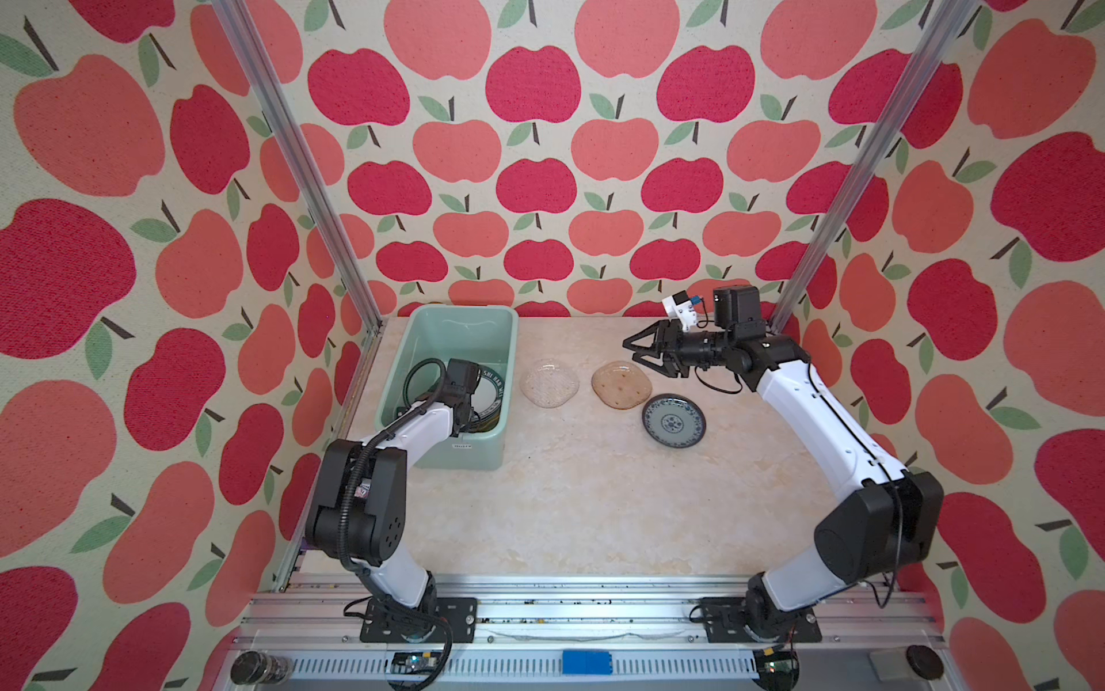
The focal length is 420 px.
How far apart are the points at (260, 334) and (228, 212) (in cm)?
21.5
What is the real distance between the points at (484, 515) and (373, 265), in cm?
70.8
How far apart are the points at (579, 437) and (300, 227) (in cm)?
78.0
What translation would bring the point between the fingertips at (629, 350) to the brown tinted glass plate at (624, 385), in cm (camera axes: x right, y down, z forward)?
4.5, 8.3, 32.4
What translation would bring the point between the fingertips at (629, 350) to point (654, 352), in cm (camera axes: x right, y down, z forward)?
2.7, 0.6, -7.9
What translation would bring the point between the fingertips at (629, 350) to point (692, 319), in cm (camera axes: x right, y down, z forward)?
10.4, -5.3, -3.2
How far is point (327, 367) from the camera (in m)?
1.033
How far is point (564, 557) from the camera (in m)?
0.826
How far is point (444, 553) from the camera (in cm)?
83.7
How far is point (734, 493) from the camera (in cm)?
91.5
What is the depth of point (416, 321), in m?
0.987
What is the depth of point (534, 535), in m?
0.850
